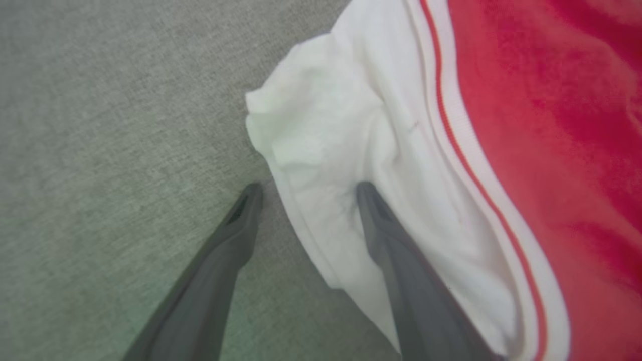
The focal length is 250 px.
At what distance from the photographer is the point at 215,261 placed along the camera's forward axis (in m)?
0.066

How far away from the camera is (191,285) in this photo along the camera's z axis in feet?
0.194

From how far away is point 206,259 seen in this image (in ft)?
0.217
